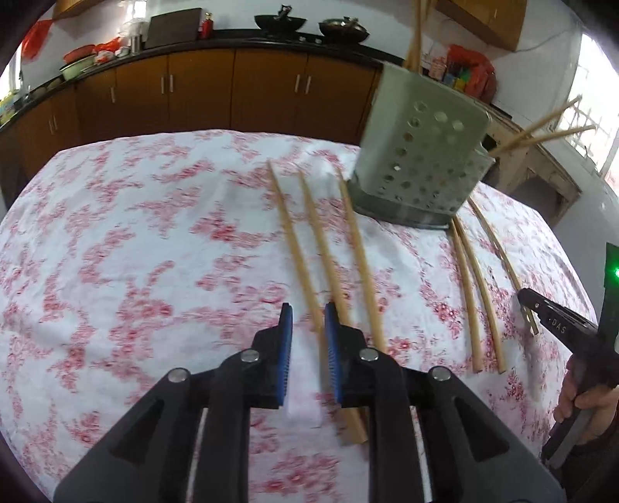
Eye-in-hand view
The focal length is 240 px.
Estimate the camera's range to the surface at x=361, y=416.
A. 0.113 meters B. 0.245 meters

A

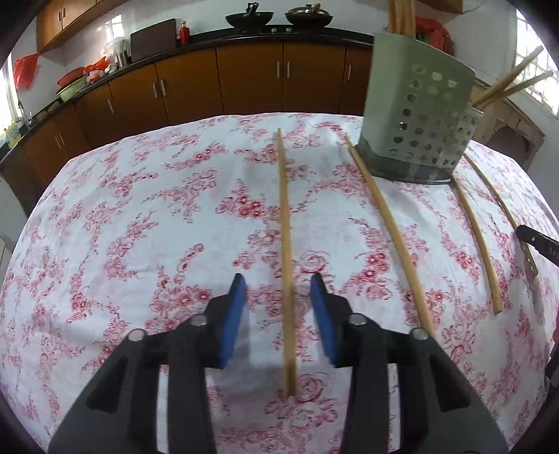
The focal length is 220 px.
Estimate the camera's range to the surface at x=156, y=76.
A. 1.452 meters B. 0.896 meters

B

